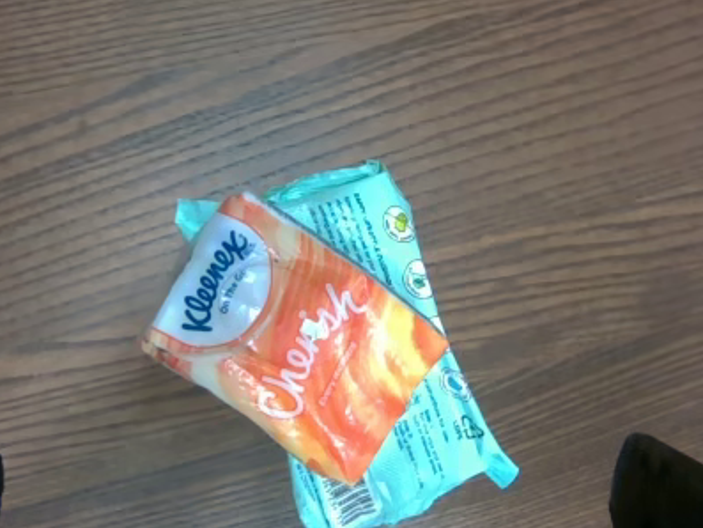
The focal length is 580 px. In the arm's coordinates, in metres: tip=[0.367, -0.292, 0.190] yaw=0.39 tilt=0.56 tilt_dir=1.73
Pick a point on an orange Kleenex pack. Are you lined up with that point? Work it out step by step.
Orange Kleenex pack: pixel (282, 326)
Spot straight below the gripper: (263, 409)
Gap right in the picture ≈ 0.005 m
Gap up in the picture ≈ 0.022 m
Picture right, in the arm's axes = (cos(yaw), sin(yaw)) = (cos(0.39), sin(0.39)) = (0.925, 0.380)
Picture up, in the arm's axes = (-sin(yaw), cos(yaw)) = (-0.380, 0.925)
Move = gap right · picture right + gap up · picture up = 0.005 · (0.925, 0.380) + 0.022 · (-0.380, 0.925) = (-0.004, 0.022) m
New position = tip + move = (0.367, -0.292) + (-0.004, 0.022) = (0.363, -0.270) m
Length of the move = √((-0.004)² + 0.022²) = 0.022 m
Lined up (within 0.02 m)? 0.022 ≥ 0.02, so no
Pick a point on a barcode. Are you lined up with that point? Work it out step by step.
Barcode: pixel (353, 502)
Spot straight below the gripper: (263, 409)
Gap right in the picture ≈ 0.032 m
Gap up in the picture ≈ -0.035 m
Picture right, in the arm's axes = (cos(yaw), sin(yaw)) = (cos(0.39), sin(0.39)) = (0.925, 0.380)
Picture up, in the arm's axes = (-sin(yaw), cos(yaw)) = (-0.380, 0.925)
Move = gap right · picture right + gap up · picture up = 0.032 · (0.925, 0.380) + (-0.035) · (-0.380, 0.925) = (0.043, -0.020) m
New position = tip + move = (0.367, -0.292) + (0.043, -0.020) = (0.410, -0.312) m
Length of the move = √(0.043² + (-0.020)²) = 0.047 m
Lined up (within 0.02 m)? 0.047 ≥ 0.02, so no
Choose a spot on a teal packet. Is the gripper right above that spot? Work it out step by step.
Teal packet: pixel (344, 202)
Spot straight below the gripper: (263, 409)
Gap right in the picture ≈ 0.026 m
Gap up in the picture ≈ 0.062 m
Picture right, in the arm's axes = (cos(yaw), sin(yaw)) = (cos(0.39), sin(0.39)) = (0.925, 0.380)
Picture up, in the arm's axes = (-sin(yaw), cos(yaw)) = (-0.380, 0.925)
Move = gap right · picture right + gap up · picture up = 0.026 · (0.925, 0.380) + 0.062 · (-0.380, 0.925) = (0.000, 0.067) m
New position = tip + move = (0.367, -0.292) + (0.000, 0.067) = (0.367, -0.225) m
Length of the move = √(0.000² + 0.067²) = 0.067 m
Lined up (within 0.02 m)? 0.067 ≥ 0.02, so no
